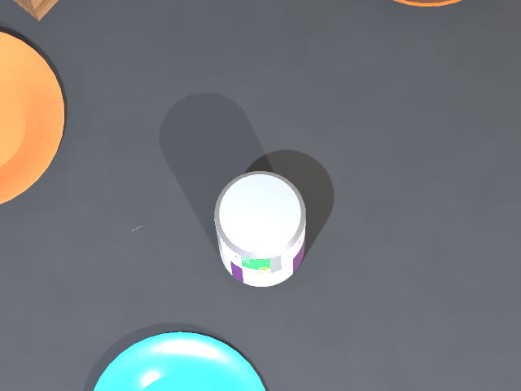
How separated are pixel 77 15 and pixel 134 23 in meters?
0.05

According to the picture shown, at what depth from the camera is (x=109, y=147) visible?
4.959 ft

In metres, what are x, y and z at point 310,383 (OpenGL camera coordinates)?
(0.043, -0.160, -1.452)

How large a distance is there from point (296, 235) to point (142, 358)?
181mm

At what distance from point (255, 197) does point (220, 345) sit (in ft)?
0.47

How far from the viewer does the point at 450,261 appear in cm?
147.9

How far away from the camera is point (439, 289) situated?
1.47 metres

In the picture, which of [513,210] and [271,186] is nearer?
[271,186]

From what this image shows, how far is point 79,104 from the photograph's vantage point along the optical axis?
59.95 inches

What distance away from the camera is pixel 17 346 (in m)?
1.47

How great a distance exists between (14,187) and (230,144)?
0.635 ft

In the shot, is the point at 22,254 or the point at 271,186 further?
the point at 22,254

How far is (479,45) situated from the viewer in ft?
5.03

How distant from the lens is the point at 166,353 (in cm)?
144.9

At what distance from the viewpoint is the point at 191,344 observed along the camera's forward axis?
145.0 centimetres

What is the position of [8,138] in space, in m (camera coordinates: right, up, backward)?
(-0.223, 0.050, -1.511)
